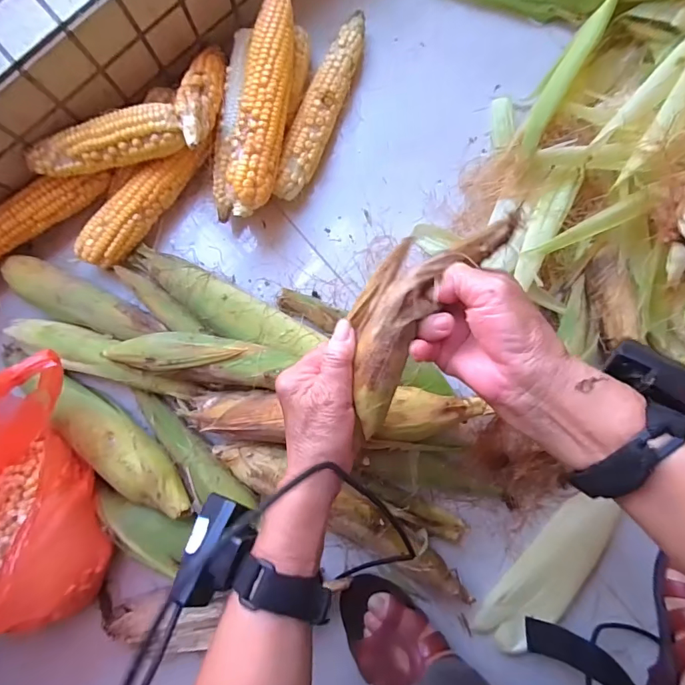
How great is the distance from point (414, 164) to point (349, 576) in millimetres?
461

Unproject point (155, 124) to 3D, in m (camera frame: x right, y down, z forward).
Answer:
(-0.175, -0.204, 0.414)

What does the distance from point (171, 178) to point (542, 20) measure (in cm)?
45.6

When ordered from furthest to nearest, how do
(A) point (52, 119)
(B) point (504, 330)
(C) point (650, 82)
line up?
(A) point (52, 119) > (C) point (650, 82) > (B) point (504, 330)

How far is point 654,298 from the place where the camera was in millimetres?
406

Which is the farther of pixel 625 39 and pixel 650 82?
pixel 625 39

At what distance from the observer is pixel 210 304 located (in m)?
0.432

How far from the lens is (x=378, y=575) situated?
46.9 cm

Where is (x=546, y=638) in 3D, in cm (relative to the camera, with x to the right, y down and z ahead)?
(20.2, 29.2, 41.6)

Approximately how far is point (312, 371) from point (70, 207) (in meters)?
0.345

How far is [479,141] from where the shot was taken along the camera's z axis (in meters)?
0.490

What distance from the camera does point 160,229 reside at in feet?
1.568

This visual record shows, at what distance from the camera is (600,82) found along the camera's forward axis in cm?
46.6

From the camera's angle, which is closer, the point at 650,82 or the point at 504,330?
the point at 504,330

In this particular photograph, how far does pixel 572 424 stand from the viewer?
0.250 meters

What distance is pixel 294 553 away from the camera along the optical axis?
27.8cm

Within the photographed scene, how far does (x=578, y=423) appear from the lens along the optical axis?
0.248 meters

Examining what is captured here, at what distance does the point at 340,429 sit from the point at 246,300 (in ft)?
0.668

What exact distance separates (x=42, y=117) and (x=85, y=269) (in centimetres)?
14.6

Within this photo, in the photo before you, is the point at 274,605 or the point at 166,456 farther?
the point at 166,456

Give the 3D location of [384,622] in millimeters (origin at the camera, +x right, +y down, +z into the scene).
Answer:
(43, 287, 436)

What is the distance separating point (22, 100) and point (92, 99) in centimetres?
6.2

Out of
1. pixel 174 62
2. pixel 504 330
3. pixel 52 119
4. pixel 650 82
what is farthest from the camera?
pixel 174 62
